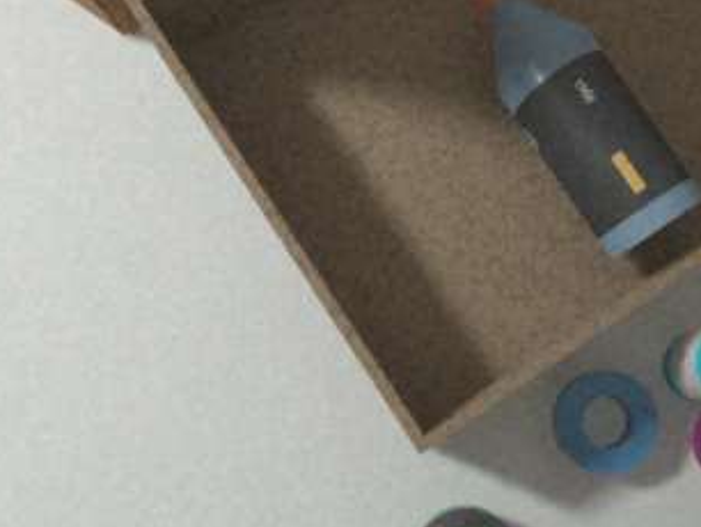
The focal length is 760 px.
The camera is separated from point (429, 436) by 15.7 inches.
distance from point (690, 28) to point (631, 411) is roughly 10.4 inches
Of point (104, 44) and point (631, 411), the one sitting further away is point (104, 44).
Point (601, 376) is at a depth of 17.6 inches.
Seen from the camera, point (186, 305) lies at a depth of 19.7 inches.
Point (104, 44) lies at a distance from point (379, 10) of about 7.0 inches.
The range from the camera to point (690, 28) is 19.5 inches.
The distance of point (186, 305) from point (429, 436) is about 7.3 inches.
